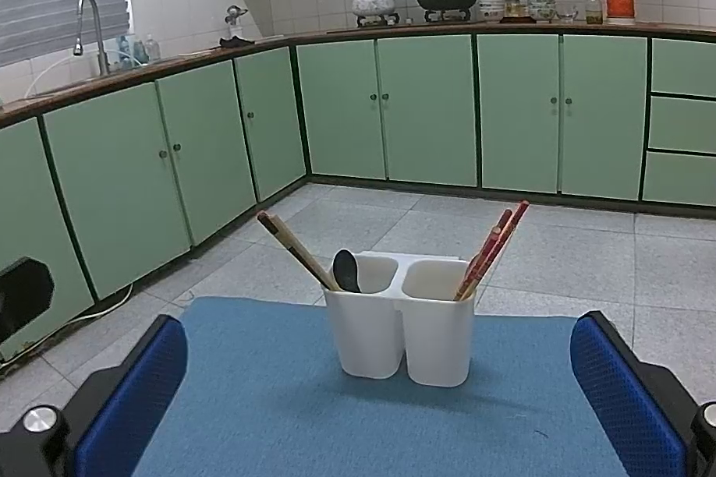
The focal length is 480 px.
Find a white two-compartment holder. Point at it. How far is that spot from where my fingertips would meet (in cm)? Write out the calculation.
Where the fingertips would meet: at (382, 313), depth ≈ 12.9 cm
White two-compartment holder: at (406, 312), depth ≈ 43.8 cm
Forward = object depth - fingertip depth = 43.8 - 12.9 = 30.9 cm
Right of the fingertips ≈ 2.6 cm
Down from the fingertips ≈ 8.6 cm
Distance = √(forward² + right² + down²) = √(30.9² + 2.6² + 8.6²) = 32.2 cm
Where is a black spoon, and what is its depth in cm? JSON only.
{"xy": [345, 266], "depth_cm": 49.9}
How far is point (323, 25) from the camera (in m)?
2.809
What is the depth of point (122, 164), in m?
1.511
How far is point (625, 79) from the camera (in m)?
1.682
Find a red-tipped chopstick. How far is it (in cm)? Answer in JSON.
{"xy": [493, 252], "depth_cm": 38.2}
